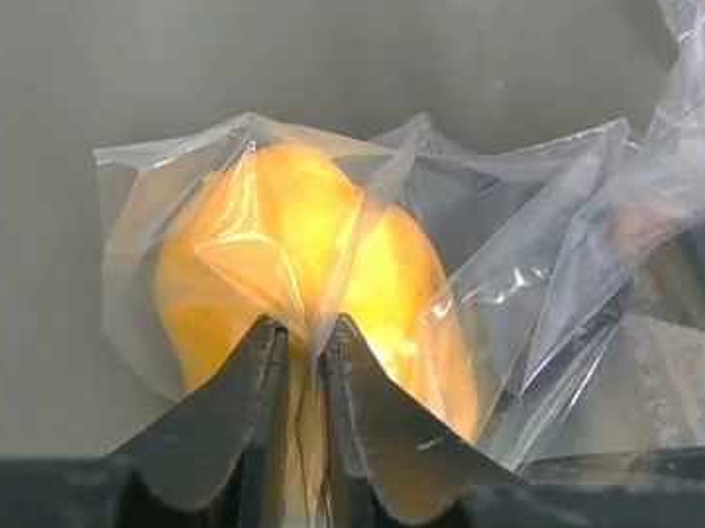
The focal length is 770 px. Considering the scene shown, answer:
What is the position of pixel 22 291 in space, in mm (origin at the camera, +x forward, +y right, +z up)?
(183, -81, -7)

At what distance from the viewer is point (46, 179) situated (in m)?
0.188

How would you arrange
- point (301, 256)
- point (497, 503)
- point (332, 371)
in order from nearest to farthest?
point (497, 503) < point (332, 371) < point (301, 256)

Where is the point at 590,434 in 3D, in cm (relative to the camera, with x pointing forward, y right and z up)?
(23.3, 6.9, -5.0)

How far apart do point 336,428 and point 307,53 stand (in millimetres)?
153

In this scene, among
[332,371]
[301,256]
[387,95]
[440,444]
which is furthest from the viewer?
[387,95]

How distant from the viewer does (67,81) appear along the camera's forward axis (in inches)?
7.60

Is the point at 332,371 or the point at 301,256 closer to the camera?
the point at 332,371

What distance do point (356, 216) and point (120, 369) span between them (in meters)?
0.076

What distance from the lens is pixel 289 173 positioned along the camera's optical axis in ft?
0.546

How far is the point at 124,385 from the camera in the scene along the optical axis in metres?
0.191

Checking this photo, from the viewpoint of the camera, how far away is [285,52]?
0.719 feet

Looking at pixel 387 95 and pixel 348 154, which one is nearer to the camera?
pixel 348 154

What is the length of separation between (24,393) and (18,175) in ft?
0.177

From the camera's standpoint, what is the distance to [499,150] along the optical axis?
9.64 inches

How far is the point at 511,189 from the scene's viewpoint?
23.7 cm

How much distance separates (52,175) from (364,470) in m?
0.143

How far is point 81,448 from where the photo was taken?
0.606 ft

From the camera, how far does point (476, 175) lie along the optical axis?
0.773 ft

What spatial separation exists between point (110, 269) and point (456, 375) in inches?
3.54

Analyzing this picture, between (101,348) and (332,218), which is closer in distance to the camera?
(332,218)

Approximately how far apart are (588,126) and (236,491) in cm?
22.0

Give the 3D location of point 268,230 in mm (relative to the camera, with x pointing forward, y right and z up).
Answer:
(156, -17, 7)
